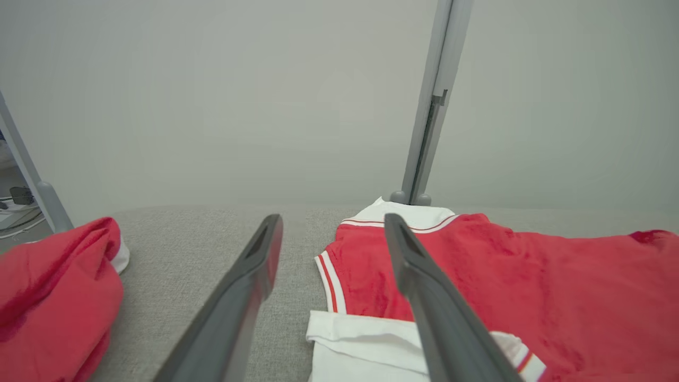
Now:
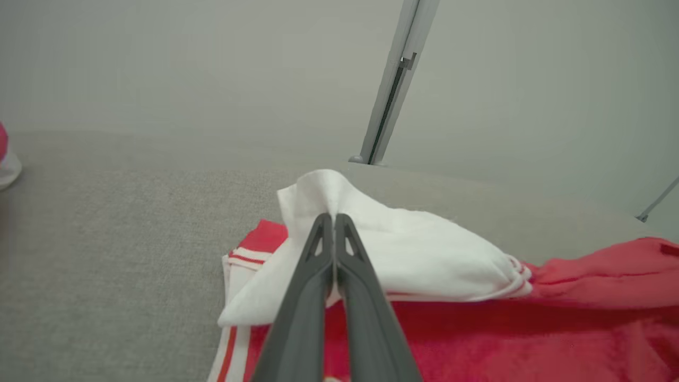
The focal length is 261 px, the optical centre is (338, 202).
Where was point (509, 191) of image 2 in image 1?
[569, 217]
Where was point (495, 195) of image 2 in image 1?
[555, 225]
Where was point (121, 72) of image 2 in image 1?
[184, 145]
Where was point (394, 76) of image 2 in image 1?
[427, 114]
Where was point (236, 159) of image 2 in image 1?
[300, 221]
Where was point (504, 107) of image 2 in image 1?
[544, 126]
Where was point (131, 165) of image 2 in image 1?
[215, 239]
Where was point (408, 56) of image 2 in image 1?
[439, 93]
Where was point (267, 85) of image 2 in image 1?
[309, 139]
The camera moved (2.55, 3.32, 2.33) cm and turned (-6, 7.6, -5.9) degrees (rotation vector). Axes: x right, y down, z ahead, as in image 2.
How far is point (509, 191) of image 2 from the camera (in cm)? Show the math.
Match in image 1: (569, 217)
Lens distortion: too large to triangulate
Depth by eye ≈ 41.2 cm
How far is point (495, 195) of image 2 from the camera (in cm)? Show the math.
Match in image 1: (555, 225)
Lens distortion: too large to triangulate
Depth by eye ≈ 37.9 cm
